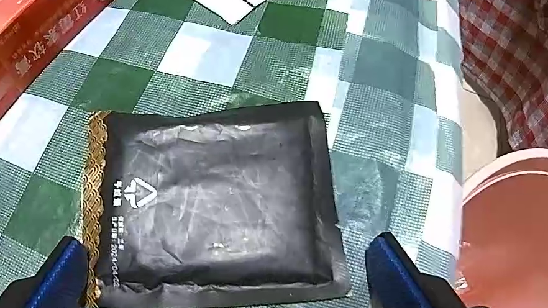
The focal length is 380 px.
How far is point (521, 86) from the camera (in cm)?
43.7
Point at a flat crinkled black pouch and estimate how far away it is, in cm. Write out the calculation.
Pixel: (217, 205)
Opposite edges: (101, 214), (334, 200)
Size in the image = sqrt((334 - 101)^2 + (214 - 200)^2) = 233 px
True size ≈ 7.8 cm
Depth = focal length * true size / size in the image = 380 * 7.8 / 233 = 12.7 cm
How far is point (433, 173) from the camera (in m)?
0.127
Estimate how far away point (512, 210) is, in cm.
20.2
